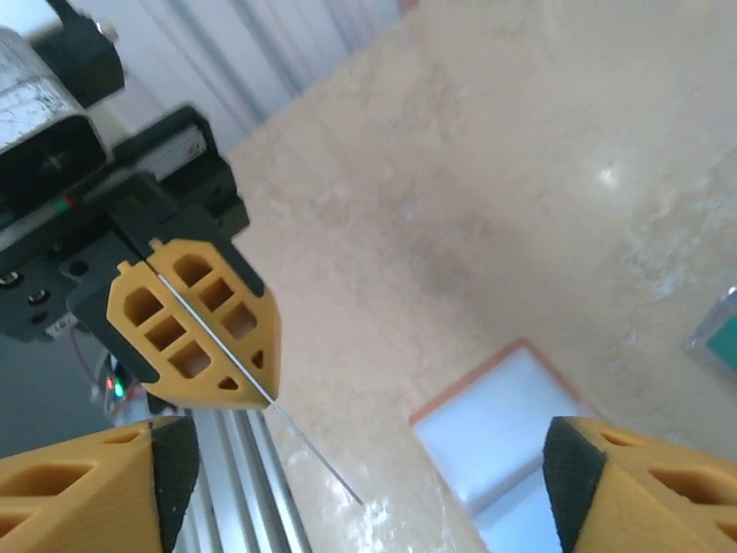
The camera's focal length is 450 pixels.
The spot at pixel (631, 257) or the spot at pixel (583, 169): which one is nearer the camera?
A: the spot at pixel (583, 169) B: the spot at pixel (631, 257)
B: the spot at pixel (631, 257)
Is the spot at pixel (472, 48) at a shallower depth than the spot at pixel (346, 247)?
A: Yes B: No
B: No
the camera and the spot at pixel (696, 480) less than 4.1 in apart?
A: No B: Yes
B: Yes
